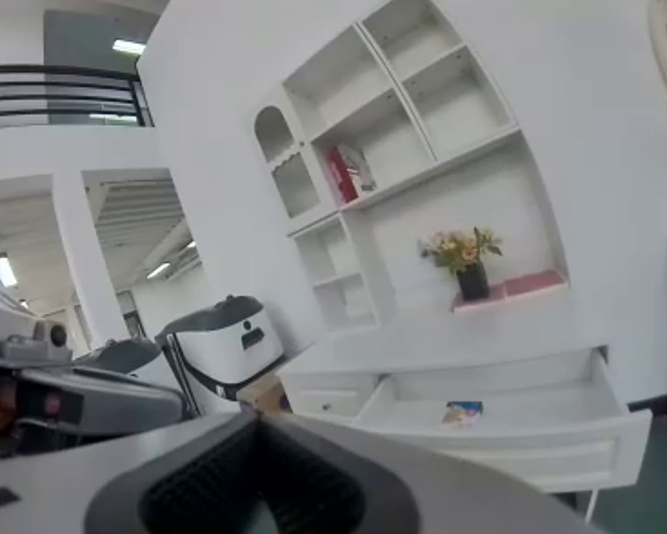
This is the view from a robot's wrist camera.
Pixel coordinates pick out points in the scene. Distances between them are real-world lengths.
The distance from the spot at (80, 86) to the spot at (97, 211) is 126 centimeters.
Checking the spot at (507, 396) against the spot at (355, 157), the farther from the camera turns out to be the spot at (355, 157).
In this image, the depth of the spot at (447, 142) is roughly 108 centimeters.
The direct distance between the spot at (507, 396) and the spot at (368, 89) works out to 128 centimeters.
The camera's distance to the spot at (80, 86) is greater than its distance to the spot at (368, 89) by 43 centimeters.
